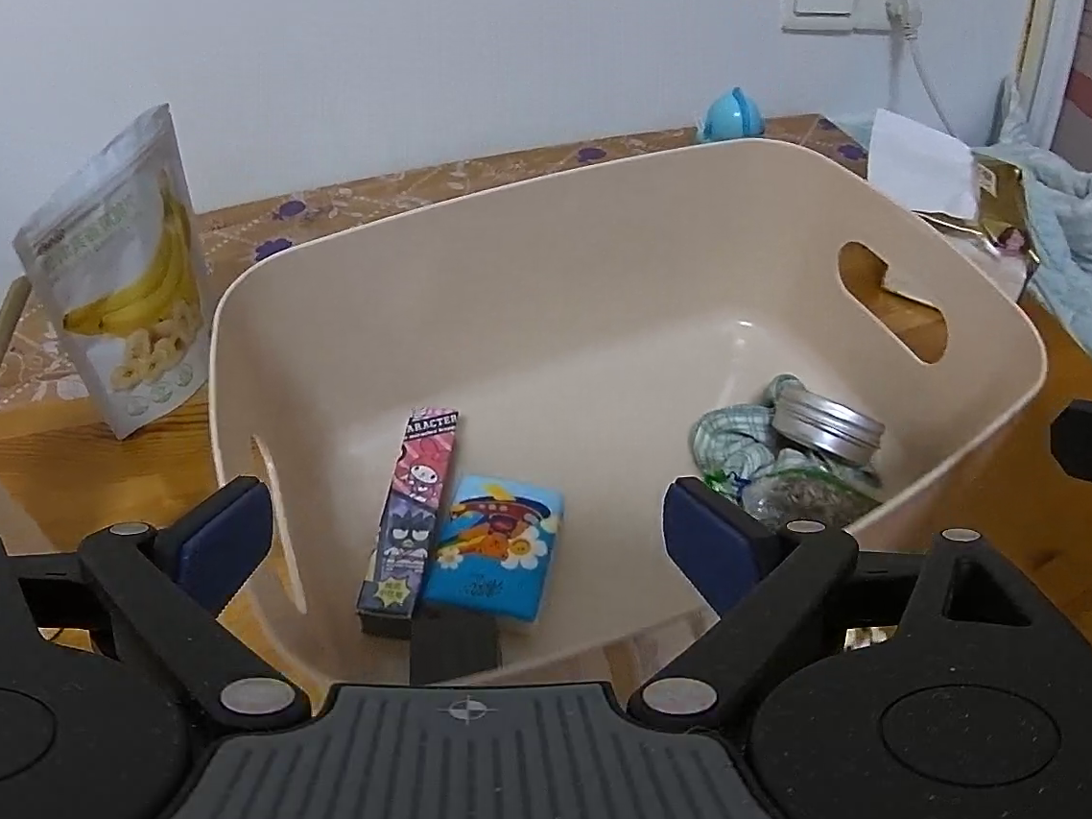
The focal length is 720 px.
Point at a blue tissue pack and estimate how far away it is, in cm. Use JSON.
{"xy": [495, 548], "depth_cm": 28.3}
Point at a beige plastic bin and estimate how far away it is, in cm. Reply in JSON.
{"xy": [580, 309], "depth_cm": 36.5}
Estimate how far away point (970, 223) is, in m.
0.361
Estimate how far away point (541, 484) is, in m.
0.333
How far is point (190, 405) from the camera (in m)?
0.396
